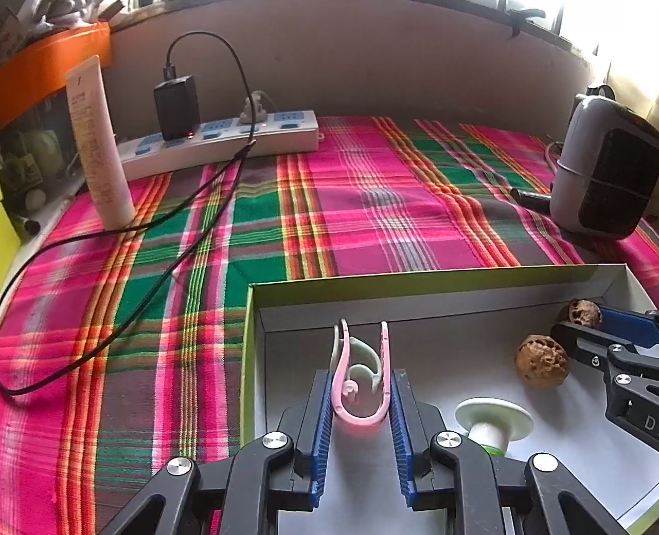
Seen from the camera, the surface at (x=256, y=162) lies at a depth of 11.7 inches.
Between the surface at (x=188, y=243) and the surface at (x=245, y=295), the object deeper in the scene is the surface at (x=188, y=243).
The surface at (x=250, y=162) has a depth from the camera of 11.6 inches.
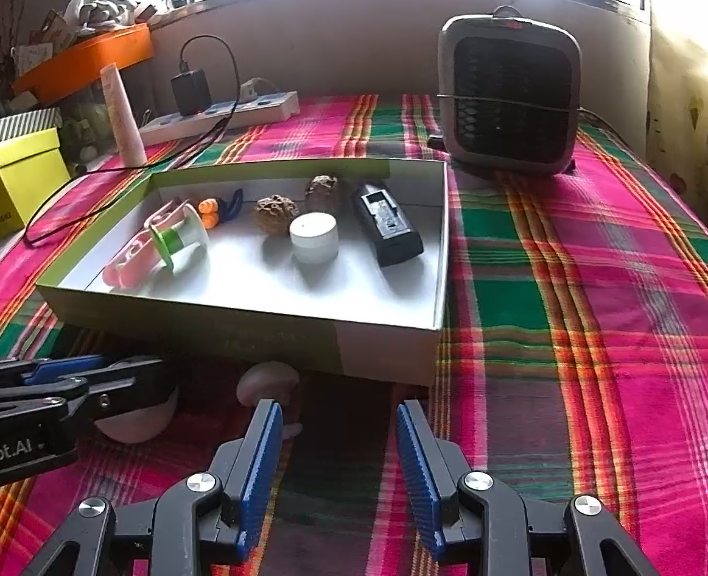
Seen from the camera, the surface at (x=612, y=99) lies at a depth of 19.0 inches.
Between the surface at (x=338, y=138) and the surface at (x=347, y=115), the object deeper in the scene is the surface at (x=347, y=115).
The surface at (x=293, y=491) has a depth from the camera of 4.8 inches.
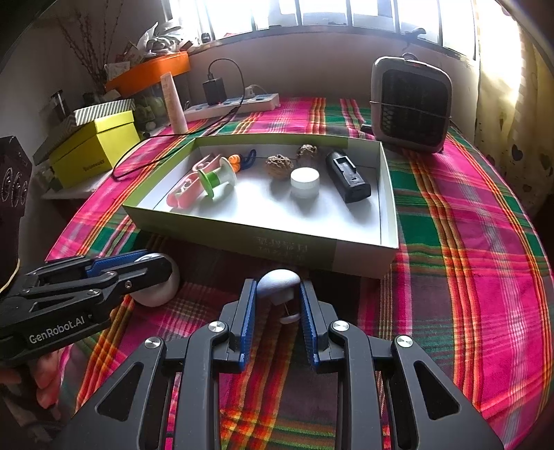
Seen from the camera, the surface at (x=250, y=182) lies at a depth of 8.8 inches.
Between the surface at (x=354, y=107) and the surface at (x=324, y=133), the object deeper in the scene is the surface at (x=354, y=107).
The surface at (x=296, y=190) has a depth from the camera of 7.6 inches.
